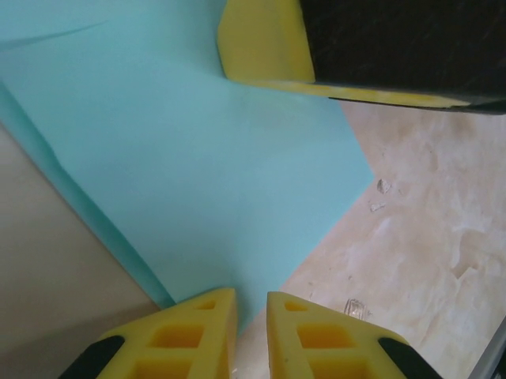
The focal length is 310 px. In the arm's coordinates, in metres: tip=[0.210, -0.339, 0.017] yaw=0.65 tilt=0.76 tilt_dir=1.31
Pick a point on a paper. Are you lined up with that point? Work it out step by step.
Paper: at (224, 178)
Where the gripper would land if it went straight down: (240, 300)
Error right in the picture ≈ -0.005 m
Error up in the picture ≈ 0.038 m
Picture right, in the arm's axes = (cos(yaw), sin(yaw)) = (cos(0.65), sin(0.65)) = (0.796, 0.605)
Picture up, in the arm's axes = (-sin(yaw), cos(yaw)) = (-0.605, 0.796)
Move = error right × picture right + error up × picture up = -0.005 × (0.796, 0.605) + 0.038 × (-0.605, 0.796) = (-0.027, 0.027) m
New position = tip + move = (0.210, -0.339) + (-0.027, 0.027) = (0.183, -0.312) m
Length of the move = √((-0.027)² + 0.027²) = 0.038 m
Lined up (within 0.02 m)? 0.038 ≥ 0.02, so no
